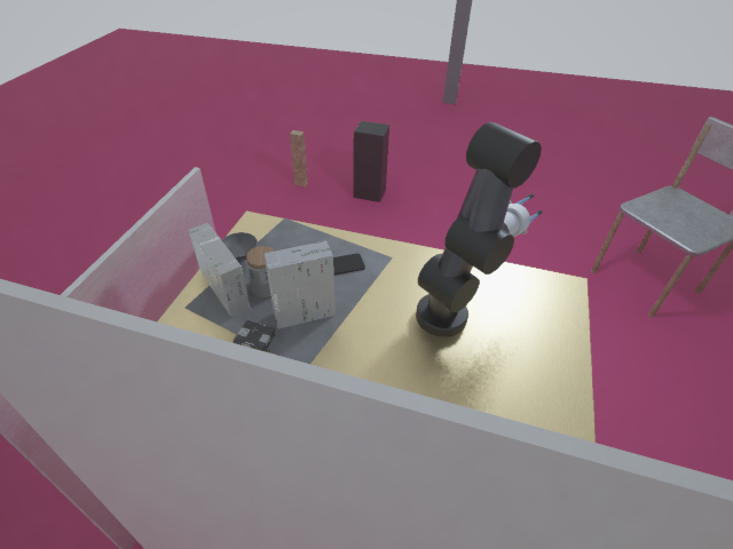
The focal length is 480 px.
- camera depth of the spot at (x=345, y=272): 4.7 ft
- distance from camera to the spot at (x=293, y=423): 1.9 ft
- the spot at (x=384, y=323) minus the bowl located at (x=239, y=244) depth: -0.7 ft
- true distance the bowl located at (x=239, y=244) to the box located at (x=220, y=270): 1.1 ft
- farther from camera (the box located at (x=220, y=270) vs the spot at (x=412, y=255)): the spot at (x=412, y=255)
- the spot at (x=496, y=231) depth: 3.5 ft
